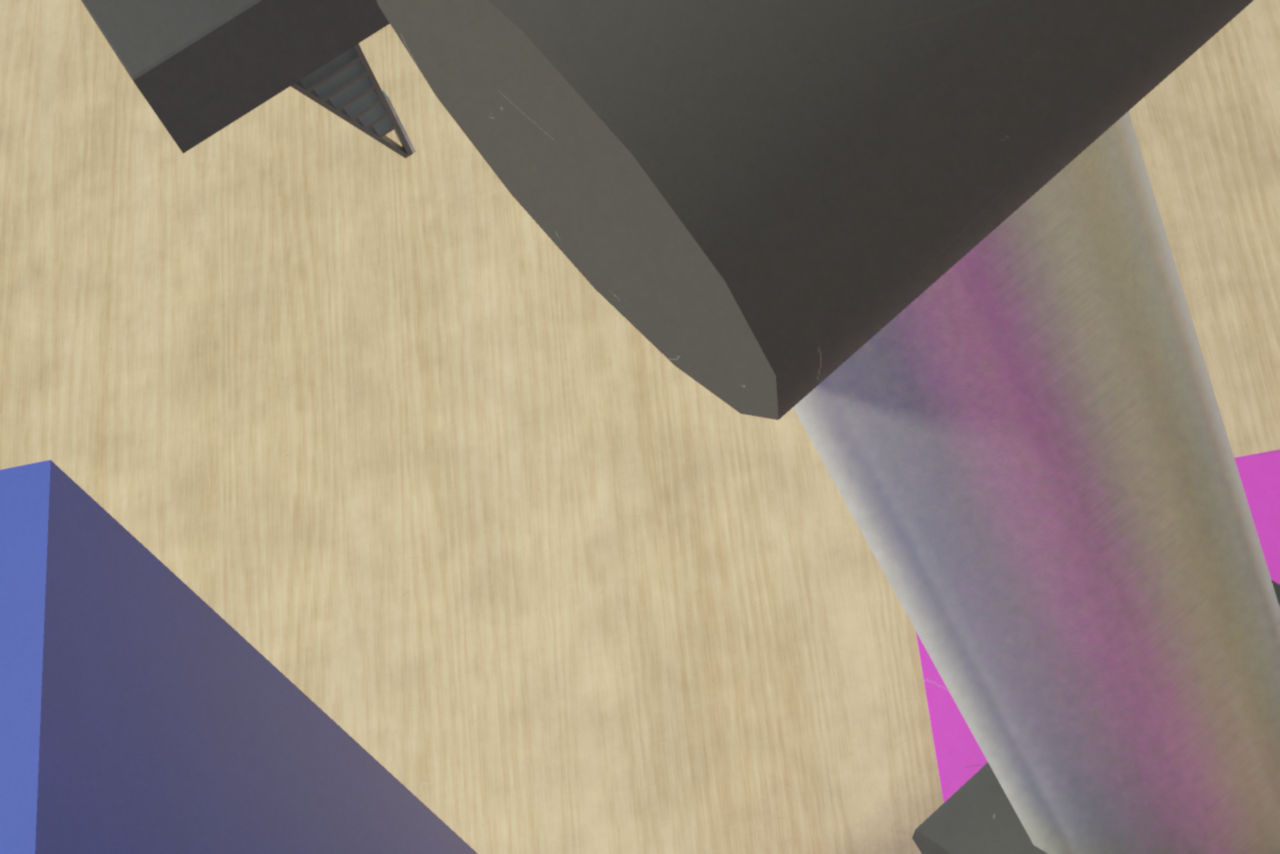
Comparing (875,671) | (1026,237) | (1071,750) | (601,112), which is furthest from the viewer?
(875,671)

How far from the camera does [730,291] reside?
305 mm

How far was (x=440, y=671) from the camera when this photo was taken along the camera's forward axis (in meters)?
1.726

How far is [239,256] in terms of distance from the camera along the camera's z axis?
1.952 m

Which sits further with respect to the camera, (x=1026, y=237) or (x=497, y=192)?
(x=497, y=192)

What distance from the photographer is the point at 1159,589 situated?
1.429ft

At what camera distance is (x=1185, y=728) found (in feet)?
1.550

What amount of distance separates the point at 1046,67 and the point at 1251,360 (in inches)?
56.13

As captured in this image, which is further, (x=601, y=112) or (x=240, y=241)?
(x=240, y=241)

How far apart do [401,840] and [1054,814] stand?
0.627 m

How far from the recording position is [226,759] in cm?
88.1

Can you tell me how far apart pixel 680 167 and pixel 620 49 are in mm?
18

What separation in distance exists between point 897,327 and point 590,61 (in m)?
0.089

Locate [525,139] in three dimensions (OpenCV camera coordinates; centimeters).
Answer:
(-1.8, -4.5, 34.7)

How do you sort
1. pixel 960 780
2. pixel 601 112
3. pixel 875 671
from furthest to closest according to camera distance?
pixel 875 671
pixel 960 780
pixel 601 112

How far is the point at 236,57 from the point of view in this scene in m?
0.655

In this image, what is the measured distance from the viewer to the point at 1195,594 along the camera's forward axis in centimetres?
44.4

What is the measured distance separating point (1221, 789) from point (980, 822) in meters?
0.079

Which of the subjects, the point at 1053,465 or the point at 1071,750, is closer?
the point at 1053,465

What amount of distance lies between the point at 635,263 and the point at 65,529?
1.566ft

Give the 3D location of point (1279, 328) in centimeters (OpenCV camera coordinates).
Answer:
(49.2, -7.6, 169.1)

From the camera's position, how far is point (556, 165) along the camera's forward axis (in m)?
0.341

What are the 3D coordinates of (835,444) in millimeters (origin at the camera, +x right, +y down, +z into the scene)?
(36, 3, 407)
